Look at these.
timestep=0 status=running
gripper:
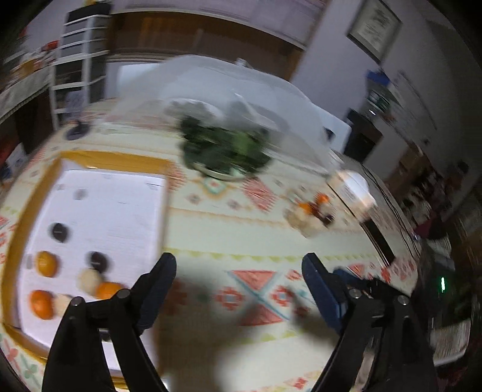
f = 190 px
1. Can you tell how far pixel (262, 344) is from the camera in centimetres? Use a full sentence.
The distance from the camera to pixel (262, 344) is 18.2 cm.
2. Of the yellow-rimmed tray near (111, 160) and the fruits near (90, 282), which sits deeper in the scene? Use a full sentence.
Of the yellow-rimmed tray near (111, 160) and the fruits near (90, 282), the one with the larger depth is the yellow-rimmed tray.
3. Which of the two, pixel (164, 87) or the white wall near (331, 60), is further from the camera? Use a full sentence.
Checking pixel (164, 87) against the white wall near (331, 60), the farther from the camera turns out to be the white wall near (331, 60).
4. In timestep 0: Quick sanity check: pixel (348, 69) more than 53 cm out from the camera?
yes
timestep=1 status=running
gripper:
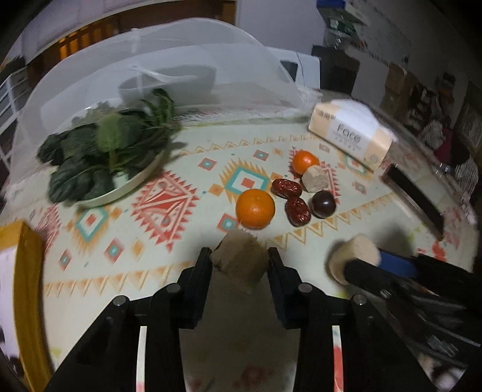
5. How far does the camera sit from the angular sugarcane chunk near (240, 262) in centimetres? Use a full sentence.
From the lens, the angular sugarcane chunk near (240, 262) is about 10.4 cm away.
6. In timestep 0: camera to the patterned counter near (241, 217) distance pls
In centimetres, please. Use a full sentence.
From the lens, the patterned counter near (241, 217) is about 31.1 cm away.
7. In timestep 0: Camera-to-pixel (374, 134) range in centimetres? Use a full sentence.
The camera sees pixel (374, 134) at a depth of 126.2 cm.
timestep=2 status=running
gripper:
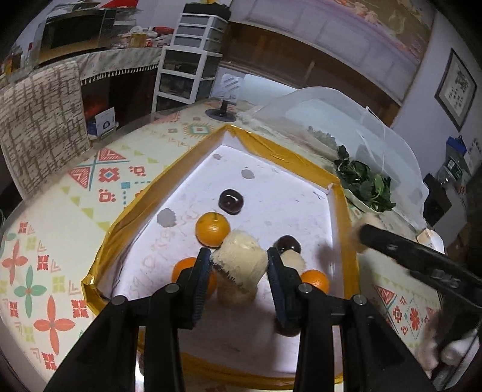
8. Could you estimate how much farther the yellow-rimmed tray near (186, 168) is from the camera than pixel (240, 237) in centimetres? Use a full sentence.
Taking pixel (240, 237) as the reference, the yellow-rimmed tray near (186, 168) is farther away by 11.1 cm.
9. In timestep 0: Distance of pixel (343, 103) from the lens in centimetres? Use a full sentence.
Along the camera's viewing axis, pixel (343, 103) is 131.9 cm out.
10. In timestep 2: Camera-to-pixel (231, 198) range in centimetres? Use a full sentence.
The camera's distance to pixel (231, 198) comes out to 20.6 cm.
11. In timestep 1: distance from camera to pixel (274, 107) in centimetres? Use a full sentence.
The camera's distance to pixel (274, 107) comes out to 28.4 cm.
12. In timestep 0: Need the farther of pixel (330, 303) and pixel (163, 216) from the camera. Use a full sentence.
Seen from the camera, of pixel (330, 303) and pixel (163, 216) the further one is pixel (163, 216).
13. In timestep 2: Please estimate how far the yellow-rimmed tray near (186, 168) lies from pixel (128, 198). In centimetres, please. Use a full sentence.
Measured point to point, the yellow-rimmed tray near (186, 168) and pixel (128, 198) are 8.2 cm apart.
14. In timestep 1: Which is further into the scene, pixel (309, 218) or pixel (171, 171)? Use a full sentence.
Ranking pixel (309, 218) and pixel (171, 171) by depth, the farther comes out as pixel (171, 171).
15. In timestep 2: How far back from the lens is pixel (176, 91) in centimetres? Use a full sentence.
Looking through the camera, pixel (176, 91) is about 116.6 cm away.
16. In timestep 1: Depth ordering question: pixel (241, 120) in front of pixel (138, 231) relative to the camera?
no
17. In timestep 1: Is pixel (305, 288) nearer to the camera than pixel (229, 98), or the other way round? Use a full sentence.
Of pixel (229, 98) and pixel (305, 288), the camera is closer to pixel (305, 288).
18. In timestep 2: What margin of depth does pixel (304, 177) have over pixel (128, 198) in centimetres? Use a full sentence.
Pixel (304, 177) is farther from the camera than pixel (128, 198) by 13.5 cm.
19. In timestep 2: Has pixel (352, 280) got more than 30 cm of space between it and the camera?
no
